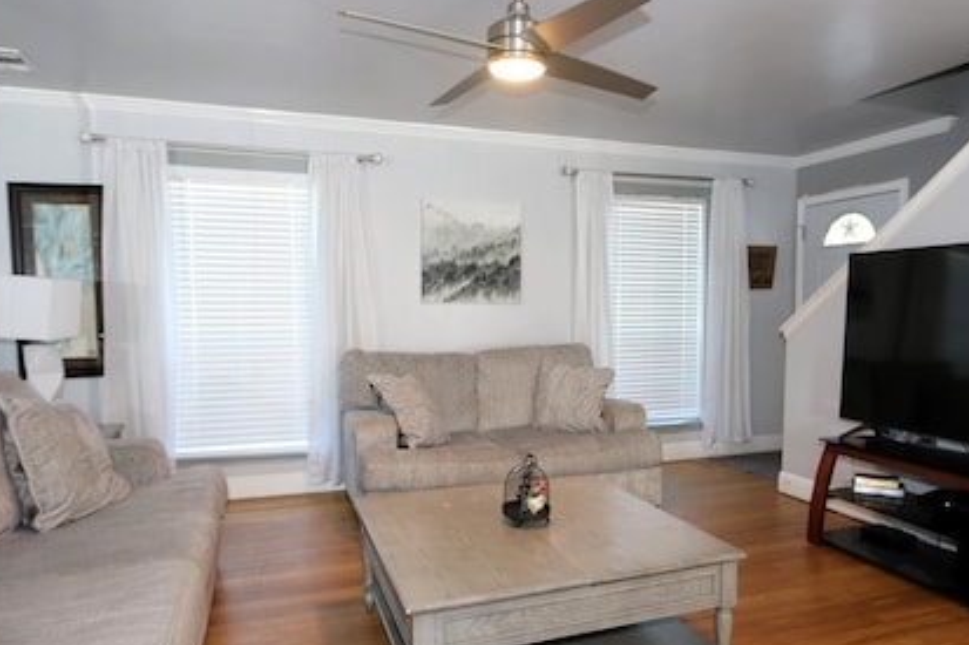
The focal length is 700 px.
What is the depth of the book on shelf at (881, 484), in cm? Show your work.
Opposite edges: (851, 483), (905, 488)
Actual span ≈ 27.4 cm
Span in the image = √((905 - 851)² + (488 - 483)²) = 54 px
Depth = focal length · actual span / span in the image = 700 · 27.4 / 54 = 355.2 cm
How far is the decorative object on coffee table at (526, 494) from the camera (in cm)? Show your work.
Opposite edges: (527, 453), (531, 526)
Actual span ≈ 26.3 cm
Span in the image = √((531 - 527)² + (526 - 453)²) = 73 px
Depth = focal length · actual span / span in the image = 700 · 26.3 / 73 = 252.2 cm
